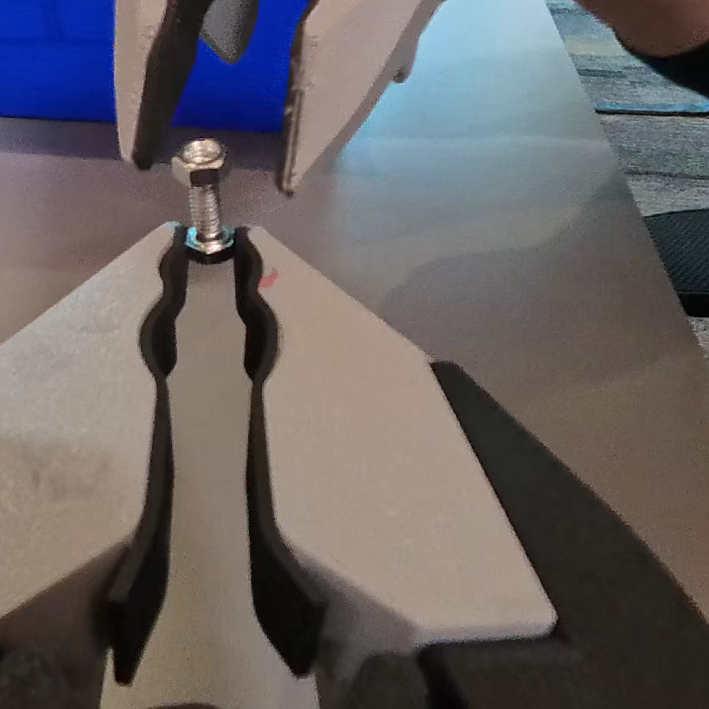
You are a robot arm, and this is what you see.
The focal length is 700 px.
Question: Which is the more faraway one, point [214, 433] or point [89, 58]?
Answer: point [89, 58]

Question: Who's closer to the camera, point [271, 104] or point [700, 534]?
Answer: point [700, 534]

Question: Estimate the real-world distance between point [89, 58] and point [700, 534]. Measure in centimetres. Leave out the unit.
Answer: 33.7

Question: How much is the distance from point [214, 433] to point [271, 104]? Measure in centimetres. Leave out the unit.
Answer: 20.4

